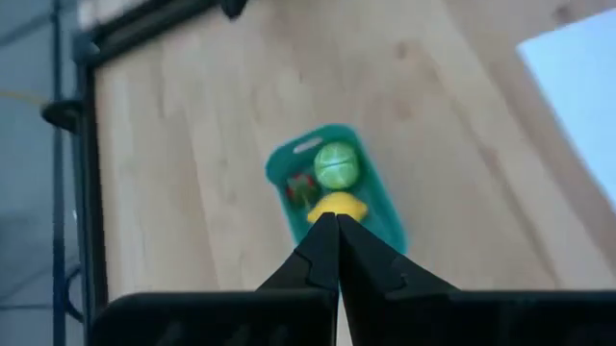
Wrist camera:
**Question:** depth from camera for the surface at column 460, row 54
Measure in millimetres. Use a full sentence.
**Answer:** The estimated depth of the surface at column 460, row 54 from the camera is 363 millimetres.

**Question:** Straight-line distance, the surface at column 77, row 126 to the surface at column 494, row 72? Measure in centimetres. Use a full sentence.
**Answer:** The straight-line distance between the surface at column 77, row 126 and the surface at column 494, row 72 is 59.4 centimetres.

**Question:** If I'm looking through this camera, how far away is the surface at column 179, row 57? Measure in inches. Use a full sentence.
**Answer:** The surface at column 179, row 57 is at a depth of 19.2 inches.

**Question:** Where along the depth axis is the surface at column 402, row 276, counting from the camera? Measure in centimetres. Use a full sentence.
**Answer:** The z-distance from the camera to the surface at column 402, row 276 is 6.4 centimetres.

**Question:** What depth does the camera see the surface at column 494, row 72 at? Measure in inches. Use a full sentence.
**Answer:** Relative to the camera, the surface at column 494, row 72 sits at a depth of 13.6 inches.

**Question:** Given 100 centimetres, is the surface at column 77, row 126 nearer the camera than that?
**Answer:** yes

